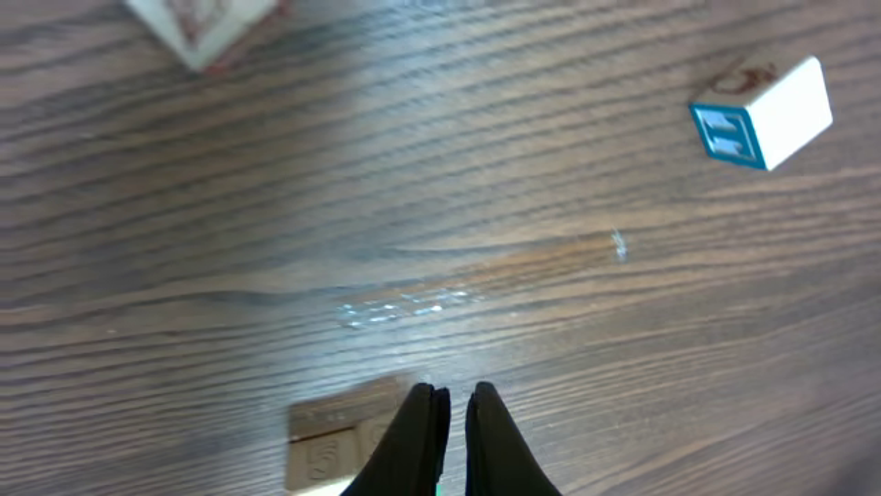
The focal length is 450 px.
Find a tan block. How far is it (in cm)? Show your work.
Position in the image: (322, 456)
Endpoints: (288, 470), (358, 452)
Size in the image = sqrt((358 - 288)^2 + (470 - 452)^2) = 72 px
Physical size: about 3.2 cm
Depth = focal length * physical size / size in the image = 450 * 3.2 / 72 = 20.0 cm
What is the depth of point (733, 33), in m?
0.178
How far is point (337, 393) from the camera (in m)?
0.197
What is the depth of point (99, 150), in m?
0.141
